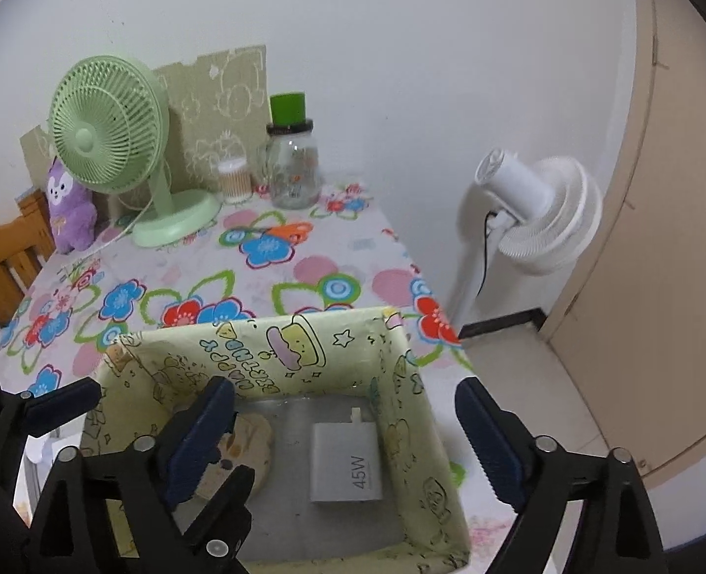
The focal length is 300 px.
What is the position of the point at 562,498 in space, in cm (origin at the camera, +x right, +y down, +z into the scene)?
(4.9, 4.8, 4.4)

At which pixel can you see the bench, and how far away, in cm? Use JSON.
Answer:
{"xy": [268, 281], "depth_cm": 34.8}

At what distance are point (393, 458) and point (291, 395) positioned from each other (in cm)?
9.4

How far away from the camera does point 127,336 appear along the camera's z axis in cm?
15.8

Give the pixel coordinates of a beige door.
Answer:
(666,207)

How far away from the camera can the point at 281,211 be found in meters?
0.47

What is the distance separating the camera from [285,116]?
0.38 meters

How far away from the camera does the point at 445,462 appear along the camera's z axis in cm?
11.4

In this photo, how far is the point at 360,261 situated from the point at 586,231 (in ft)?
1.44

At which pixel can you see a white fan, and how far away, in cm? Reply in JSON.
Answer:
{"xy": [534, 207], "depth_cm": 51.8}

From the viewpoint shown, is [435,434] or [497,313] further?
[497,313]

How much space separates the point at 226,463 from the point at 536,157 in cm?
88.4

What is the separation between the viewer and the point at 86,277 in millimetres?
356

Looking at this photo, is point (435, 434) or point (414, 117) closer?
point (435, 434)

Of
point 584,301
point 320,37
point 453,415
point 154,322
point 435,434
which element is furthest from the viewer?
point 584,301

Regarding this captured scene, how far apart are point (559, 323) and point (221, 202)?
1.29 m

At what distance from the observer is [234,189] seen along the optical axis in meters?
0.49

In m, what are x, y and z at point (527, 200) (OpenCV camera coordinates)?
(0.347, -0.173, 0.513)

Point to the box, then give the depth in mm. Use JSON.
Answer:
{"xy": [292, 355], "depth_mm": 192}

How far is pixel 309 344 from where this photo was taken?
0.19 meters

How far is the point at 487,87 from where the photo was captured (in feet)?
1.68
